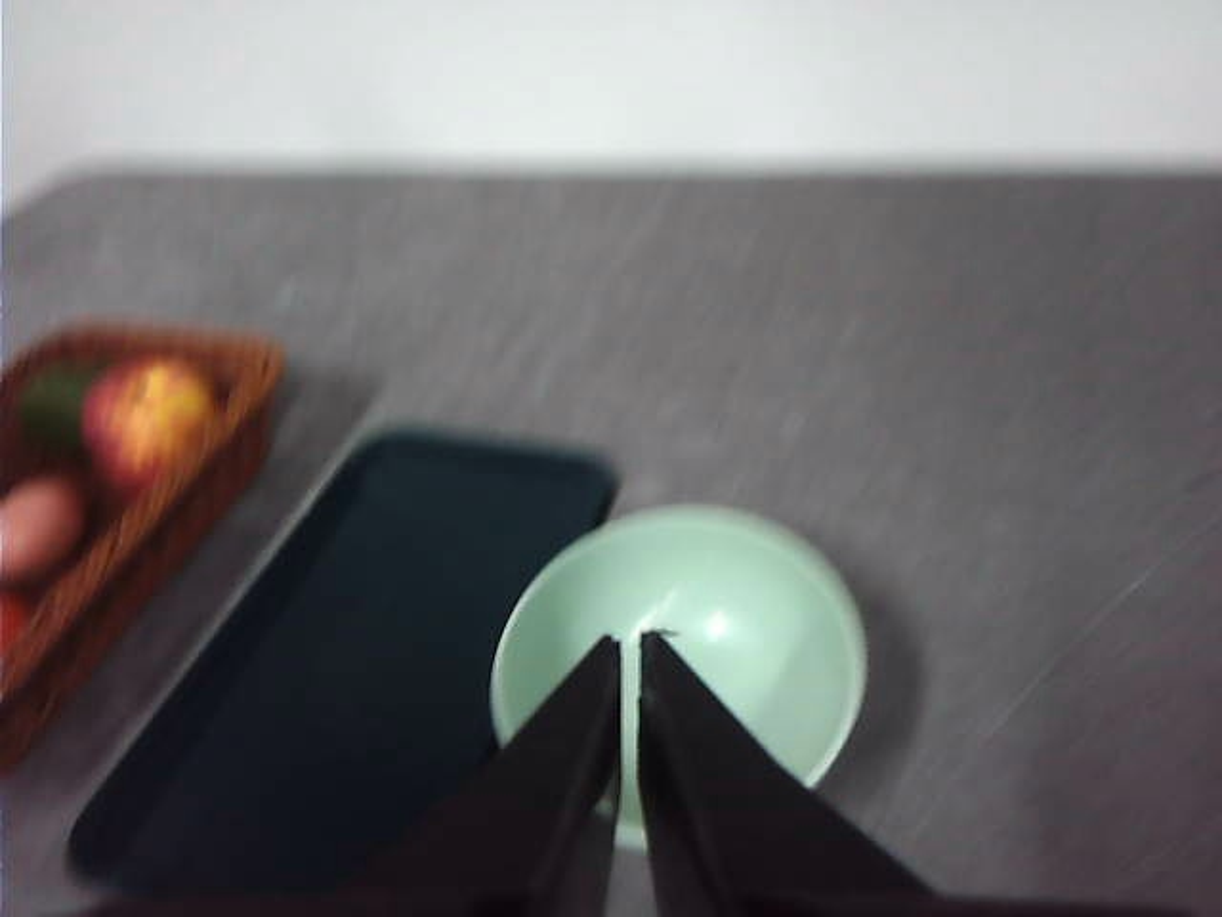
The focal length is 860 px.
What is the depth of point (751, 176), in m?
0.657
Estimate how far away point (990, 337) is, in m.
0.487
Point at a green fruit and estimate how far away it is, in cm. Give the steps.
Pixel: (52, 396)
Edge pixels: (44, 445), (65, 365)
Size in the image = √((65 − 44)² + (445 − 365)²) = 83 px
Actual size ≈ 4.8 cm
Depth = focal length × actual size ÷ size in the image = 860 × 4.8 ÷ 83 = 49.7 cm
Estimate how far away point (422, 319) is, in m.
0.597
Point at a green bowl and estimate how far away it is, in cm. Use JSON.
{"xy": [757, 612], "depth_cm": 37.1}
